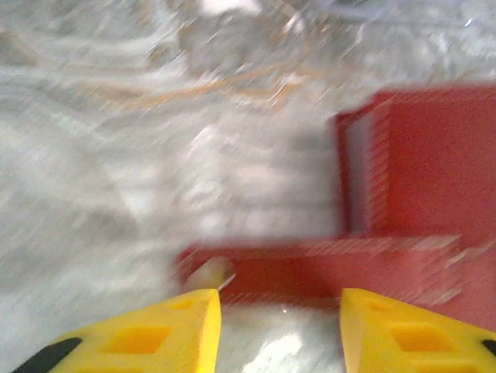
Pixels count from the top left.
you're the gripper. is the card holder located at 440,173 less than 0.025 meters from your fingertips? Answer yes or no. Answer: No
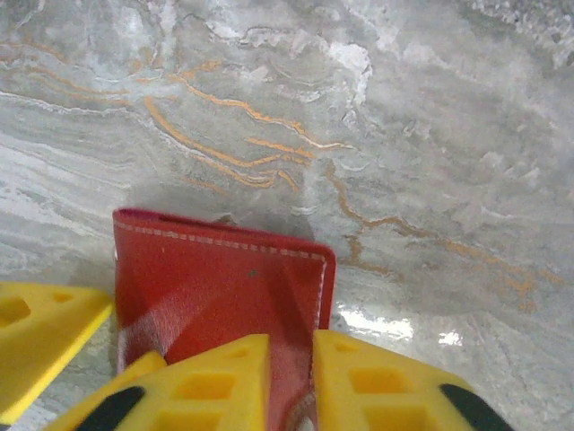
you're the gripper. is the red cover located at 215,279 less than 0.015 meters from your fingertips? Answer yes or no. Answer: No
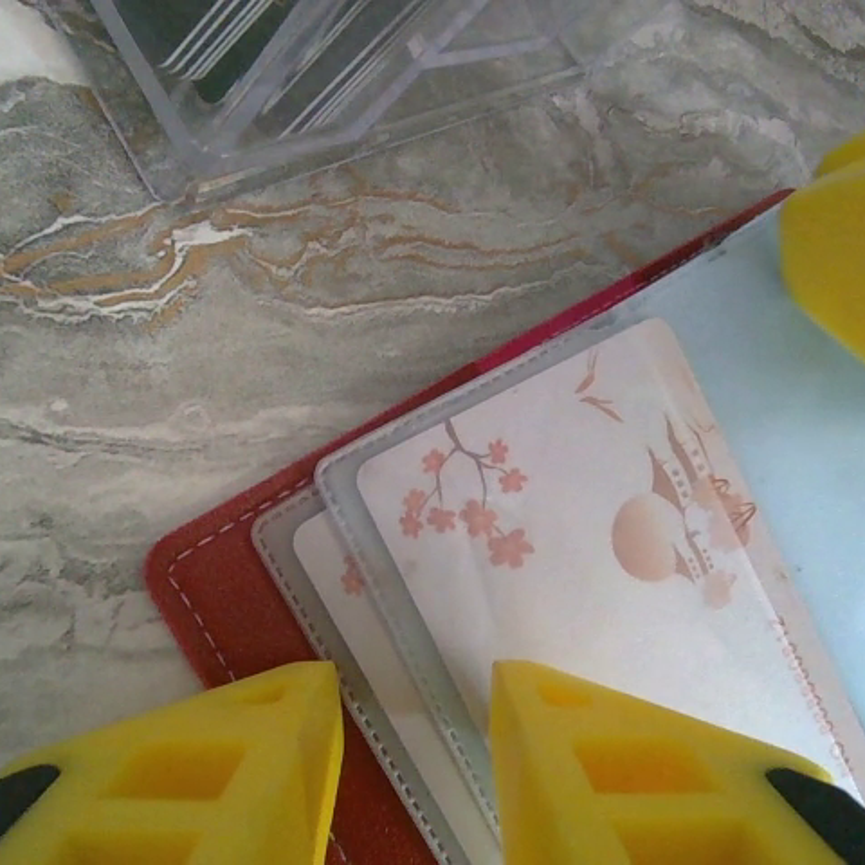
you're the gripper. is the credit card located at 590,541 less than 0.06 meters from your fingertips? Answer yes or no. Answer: Yes
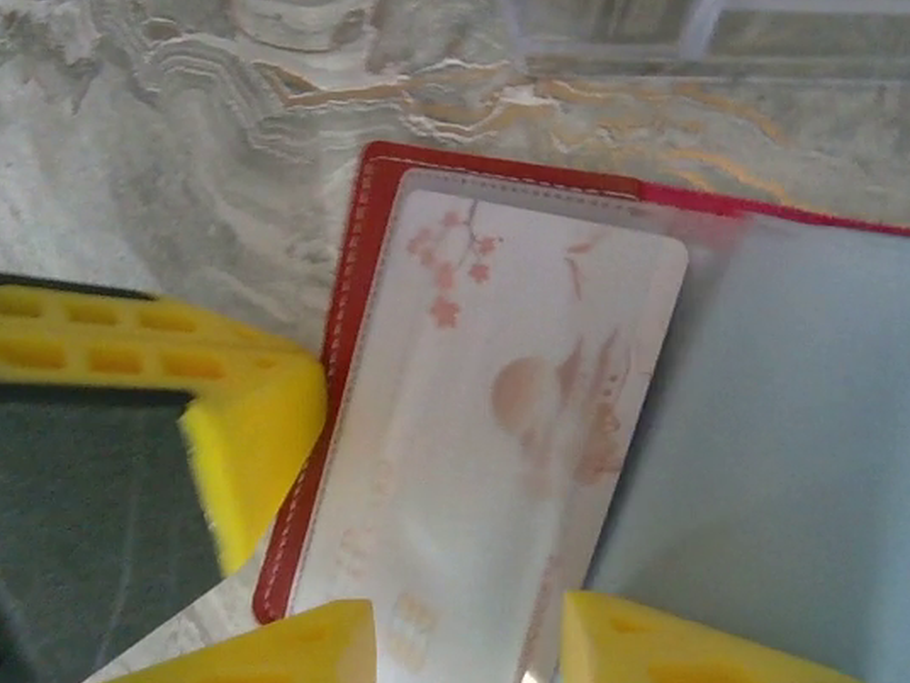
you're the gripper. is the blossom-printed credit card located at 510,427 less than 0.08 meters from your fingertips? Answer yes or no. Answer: Yes
